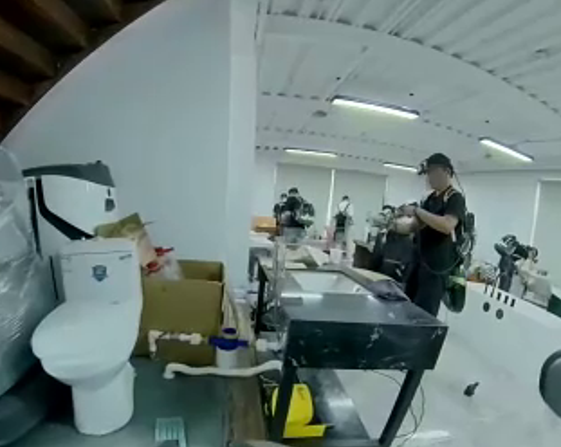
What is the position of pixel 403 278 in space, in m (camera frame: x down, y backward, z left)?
(0.434, -2.438, -1.099)

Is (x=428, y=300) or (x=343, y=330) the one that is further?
(x=428, y=300)

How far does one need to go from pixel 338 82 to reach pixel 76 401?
4.840 metres

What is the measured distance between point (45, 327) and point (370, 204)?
7452 millimetres

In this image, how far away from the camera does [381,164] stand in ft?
24.636

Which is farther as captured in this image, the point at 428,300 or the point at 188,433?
the point at 428,300

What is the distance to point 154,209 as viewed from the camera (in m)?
1.834

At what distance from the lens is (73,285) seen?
0.994 meters

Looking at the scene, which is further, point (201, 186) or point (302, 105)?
point (302, 105)

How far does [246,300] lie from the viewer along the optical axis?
2565mm

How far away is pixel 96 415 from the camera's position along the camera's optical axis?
27.75 inches

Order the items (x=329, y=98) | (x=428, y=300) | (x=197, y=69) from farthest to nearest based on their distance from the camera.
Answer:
(x=329, y=98), (x=428, y=300), (x=197, y=69)

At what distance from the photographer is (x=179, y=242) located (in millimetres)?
1885

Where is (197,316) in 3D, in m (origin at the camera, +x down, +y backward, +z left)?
(0.496, -1.378, 0.441)

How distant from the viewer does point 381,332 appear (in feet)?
2.627

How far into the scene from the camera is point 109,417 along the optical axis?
73.7cm

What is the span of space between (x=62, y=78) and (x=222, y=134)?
4.283ft

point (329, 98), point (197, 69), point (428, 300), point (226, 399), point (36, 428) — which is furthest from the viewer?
point (329, 98)

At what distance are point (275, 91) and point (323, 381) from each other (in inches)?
179.47

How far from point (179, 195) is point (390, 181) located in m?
6.637

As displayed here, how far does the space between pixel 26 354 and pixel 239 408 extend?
1.003 m

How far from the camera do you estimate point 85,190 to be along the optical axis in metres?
1.300

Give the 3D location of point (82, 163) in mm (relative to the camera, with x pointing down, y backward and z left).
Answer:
(-533, -1704, 1370)
